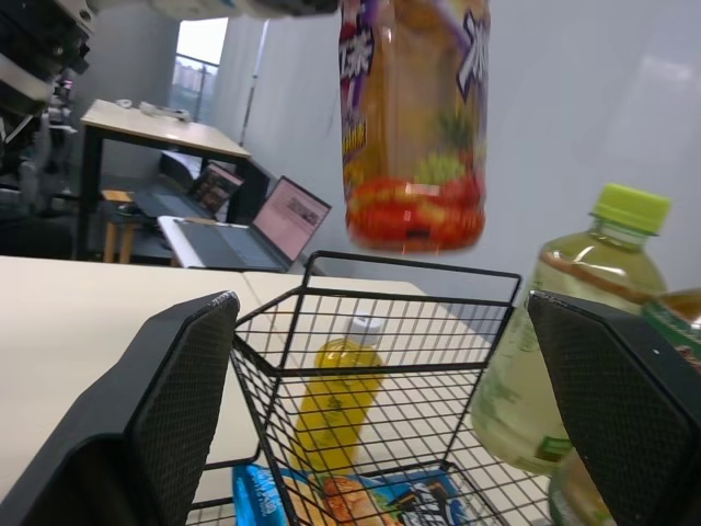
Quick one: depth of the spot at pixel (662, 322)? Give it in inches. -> Maybe 6.4 inches.
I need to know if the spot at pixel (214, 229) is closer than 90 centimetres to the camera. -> no
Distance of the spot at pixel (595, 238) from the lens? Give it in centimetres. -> Depth: 20.8 centimetres.
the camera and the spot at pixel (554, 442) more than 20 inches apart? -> no
